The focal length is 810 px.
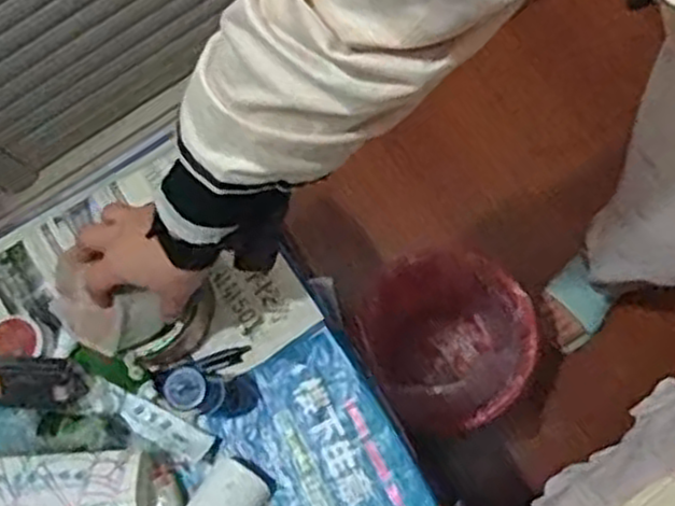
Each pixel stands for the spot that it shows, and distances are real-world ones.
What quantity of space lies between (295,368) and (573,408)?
63.8 centimetres

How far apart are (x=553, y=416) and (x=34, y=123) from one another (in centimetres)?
88.5

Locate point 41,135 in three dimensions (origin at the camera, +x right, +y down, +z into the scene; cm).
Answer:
(-44.4, -17.7, 122.4)

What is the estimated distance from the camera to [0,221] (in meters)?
1.306

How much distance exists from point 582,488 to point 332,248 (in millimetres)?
452

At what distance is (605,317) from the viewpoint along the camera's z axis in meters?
1.247

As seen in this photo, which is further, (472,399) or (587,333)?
(587,333)

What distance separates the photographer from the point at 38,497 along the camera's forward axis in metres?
0.654

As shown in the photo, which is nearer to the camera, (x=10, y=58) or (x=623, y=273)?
(x=623, y=273)

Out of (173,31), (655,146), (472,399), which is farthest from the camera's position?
(173,31)

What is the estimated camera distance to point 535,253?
1.389 meters

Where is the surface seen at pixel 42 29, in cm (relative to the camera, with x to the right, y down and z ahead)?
(-38.2, -28.9, 105.6)

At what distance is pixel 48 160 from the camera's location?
51.52 inches

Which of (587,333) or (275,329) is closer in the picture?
(275,329)

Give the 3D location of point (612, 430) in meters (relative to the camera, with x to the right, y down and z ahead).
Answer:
(0.401, 0.259, 1.177)

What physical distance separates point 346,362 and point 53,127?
0.724 meters

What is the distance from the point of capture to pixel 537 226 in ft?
4.551

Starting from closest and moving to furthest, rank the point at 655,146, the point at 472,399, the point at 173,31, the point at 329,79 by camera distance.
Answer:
the point at 329,79 < the point at 655,146 < the point at 472,399 < the point at 173,31

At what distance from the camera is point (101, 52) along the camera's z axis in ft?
3.778

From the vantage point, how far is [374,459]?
0.697 meters

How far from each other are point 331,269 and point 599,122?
587mm

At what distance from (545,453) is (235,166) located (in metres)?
0.906

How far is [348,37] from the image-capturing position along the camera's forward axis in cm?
35.2
